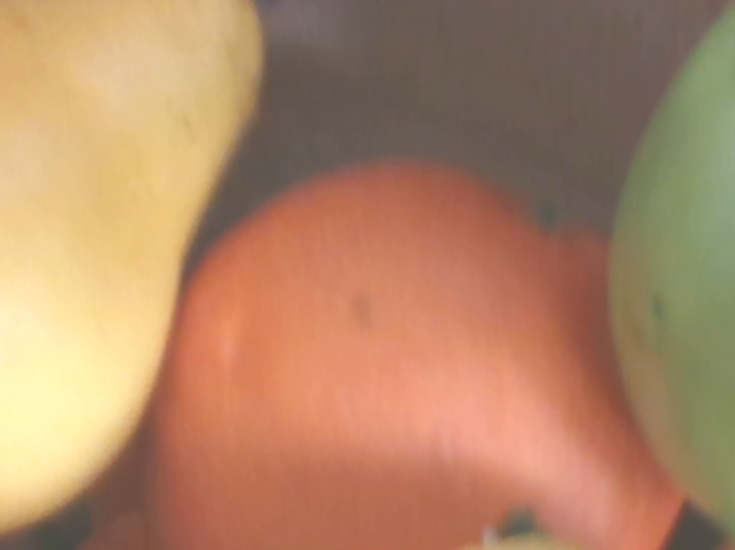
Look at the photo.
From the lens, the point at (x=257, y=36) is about 0.233m away.
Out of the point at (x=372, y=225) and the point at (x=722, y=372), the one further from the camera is the point at (x=372, y=225).
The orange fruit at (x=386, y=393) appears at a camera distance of 0.202m.
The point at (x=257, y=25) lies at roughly 0.233m from the camera.
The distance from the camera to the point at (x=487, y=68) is 0.242m.
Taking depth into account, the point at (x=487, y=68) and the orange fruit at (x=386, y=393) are 0.063m apart.
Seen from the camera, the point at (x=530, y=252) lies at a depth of 0.214m.
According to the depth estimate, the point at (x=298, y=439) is 0.204m from the camera.
